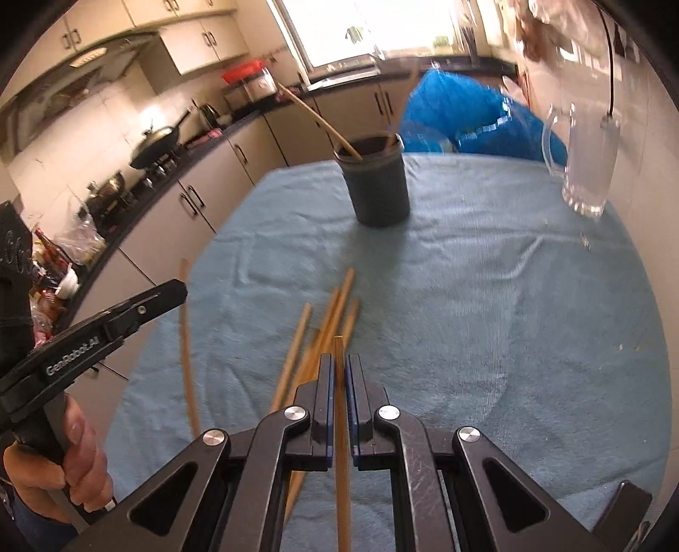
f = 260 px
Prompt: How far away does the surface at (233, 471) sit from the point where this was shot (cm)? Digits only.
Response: 6.1

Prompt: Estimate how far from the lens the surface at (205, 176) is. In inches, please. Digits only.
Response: 39.9

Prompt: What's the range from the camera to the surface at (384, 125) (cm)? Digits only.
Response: 115.0

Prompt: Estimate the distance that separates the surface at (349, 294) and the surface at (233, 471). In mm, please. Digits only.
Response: 222

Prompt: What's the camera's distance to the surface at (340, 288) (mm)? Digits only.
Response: 281

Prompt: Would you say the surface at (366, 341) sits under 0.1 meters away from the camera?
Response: No.

